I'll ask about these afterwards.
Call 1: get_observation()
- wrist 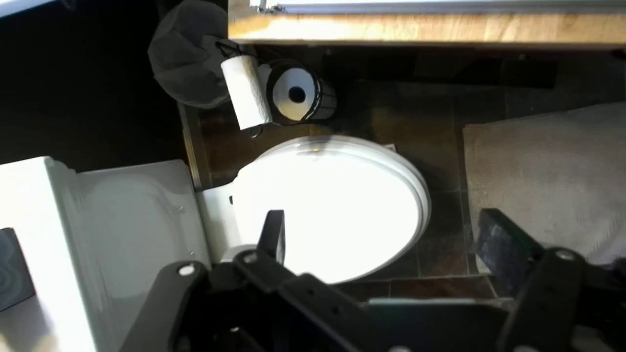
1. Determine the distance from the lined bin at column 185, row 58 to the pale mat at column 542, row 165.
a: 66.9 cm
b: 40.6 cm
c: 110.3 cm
c
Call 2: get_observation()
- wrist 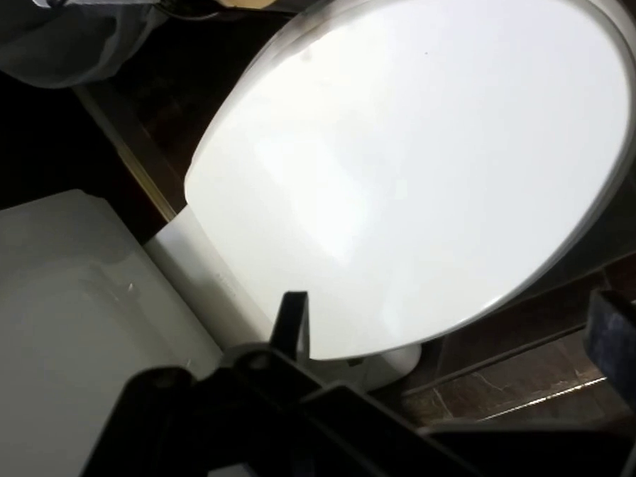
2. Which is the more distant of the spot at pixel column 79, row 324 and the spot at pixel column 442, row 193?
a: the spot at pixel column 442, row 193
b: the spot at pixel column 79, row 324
b
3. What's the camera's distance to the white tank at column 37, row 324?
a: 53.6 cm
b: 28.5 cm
a
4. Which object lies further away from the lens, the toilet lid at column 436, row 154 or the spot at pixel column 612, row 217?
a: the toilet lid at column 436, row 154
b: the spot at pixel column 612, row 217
b
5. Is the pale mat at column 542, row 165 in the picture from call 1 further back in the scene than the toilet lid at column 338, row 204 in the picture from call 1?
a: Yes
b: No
a
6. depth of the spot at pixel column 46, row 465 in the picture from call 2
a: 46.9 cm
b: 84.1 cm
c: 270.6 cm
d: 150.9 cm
a
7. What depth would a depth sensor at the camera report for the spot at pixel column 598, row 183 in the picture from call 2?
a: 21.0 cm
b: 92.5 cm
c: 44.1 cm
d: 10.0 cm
c
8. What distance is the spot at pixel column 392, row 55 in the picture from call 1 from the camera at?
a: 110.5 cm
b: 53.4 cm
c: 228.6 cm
a
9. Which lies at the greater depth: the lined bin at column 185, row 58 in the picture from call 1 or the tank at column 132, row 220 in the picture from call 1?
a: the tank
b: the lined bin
b
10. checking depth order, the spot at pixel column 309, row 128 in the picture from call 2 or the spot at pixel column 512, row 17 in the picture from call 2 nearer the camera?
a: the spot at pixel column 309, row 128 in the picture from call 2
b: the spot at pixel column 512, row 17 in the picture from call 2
b
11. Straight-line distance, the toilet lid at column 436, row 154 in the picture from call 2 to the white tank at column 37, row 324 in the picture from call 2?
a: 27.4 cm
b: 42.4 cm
b
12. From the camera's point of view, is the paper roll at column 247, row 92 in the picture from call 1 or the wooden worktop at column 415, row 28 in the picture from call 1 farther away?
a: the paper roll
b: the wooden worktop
a
